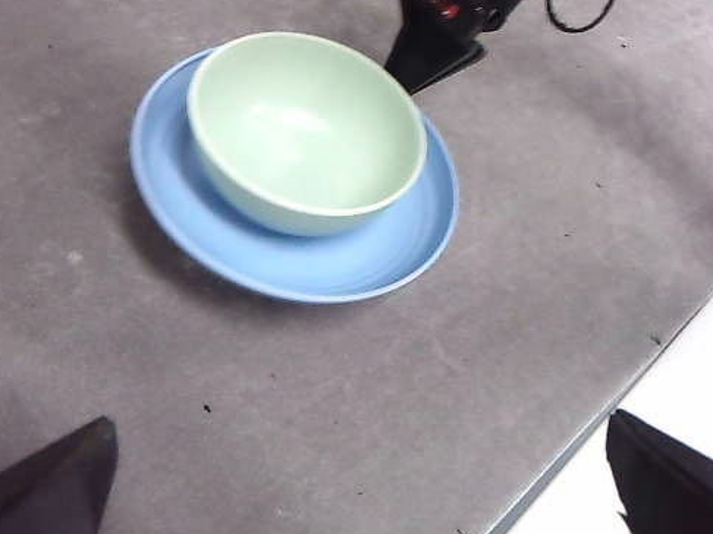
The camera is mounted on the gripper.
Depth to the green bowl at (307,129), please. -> 47.7 cm
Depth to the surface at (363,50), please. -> 64.2 cm
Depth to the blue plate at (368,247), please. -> 45.2 cm
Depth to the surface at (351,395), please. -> 40.2 cm
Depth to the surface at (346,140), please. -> 47.5 cm
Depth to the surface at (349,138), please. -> 47.5 cm
